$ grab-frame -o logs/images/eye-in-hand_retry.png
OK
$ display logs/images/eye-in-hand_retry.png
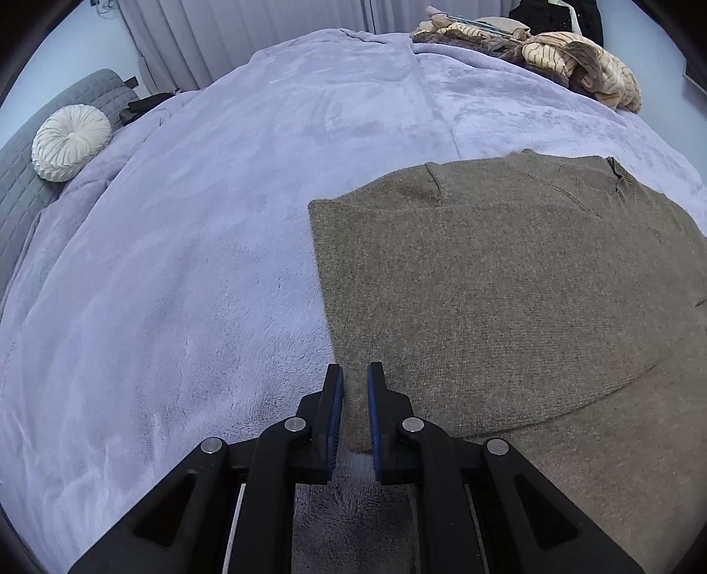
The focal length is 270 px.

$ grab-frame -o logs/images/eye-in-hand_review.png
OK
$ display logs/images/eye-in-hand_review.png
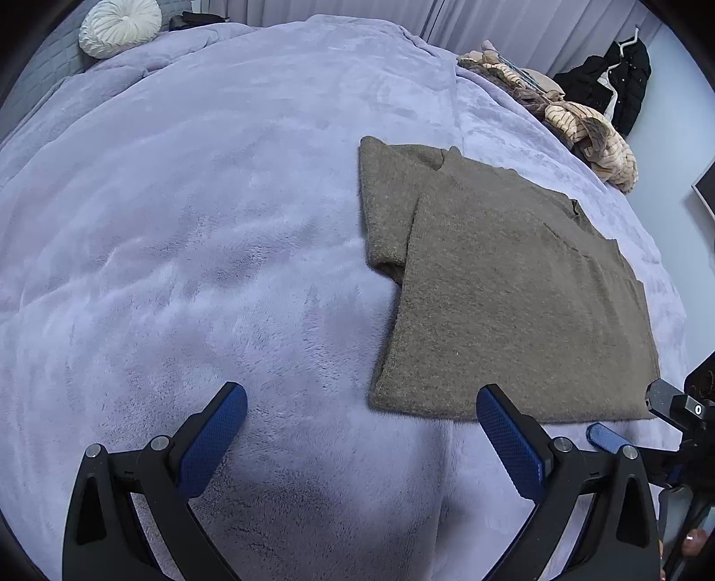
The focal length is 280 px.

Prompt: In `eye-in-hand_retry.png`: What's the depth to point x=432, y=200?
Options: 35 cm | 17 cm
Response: 17 cm

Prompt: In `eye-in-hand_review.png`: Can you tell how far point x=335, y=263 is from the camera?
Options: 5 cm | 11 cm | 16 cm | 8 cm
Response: 16 cm

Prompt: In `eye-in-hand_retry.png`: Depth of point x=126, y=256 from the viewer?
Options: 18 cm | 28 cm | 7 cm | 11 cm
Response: 18 cm

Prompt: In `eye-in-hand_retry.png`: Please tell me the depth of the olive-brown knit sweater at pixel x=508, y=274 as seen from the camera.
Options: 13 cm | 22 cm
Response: 13 cm

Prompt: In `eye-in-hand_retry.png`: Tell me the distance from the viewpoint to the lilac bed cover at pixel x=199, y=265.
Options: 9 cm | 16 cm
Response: 16 cm

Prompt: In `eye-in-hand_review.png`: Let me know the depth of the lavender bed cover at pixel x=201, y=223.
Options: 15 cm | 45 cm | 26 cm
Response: 15 cm

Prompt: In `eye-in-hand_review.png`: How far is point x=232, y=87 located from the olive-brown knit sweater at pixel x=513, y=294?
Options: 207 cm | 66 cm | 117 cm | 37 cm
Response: 37 cm

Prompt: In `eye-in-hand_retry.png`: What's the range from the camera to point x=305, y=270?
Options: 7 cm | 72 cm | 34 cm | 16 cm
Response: 16 cm

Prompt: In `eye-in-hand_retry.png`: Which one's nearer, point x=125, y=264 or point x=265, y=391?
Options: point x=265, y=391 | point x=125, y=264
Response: point x=265, y=391

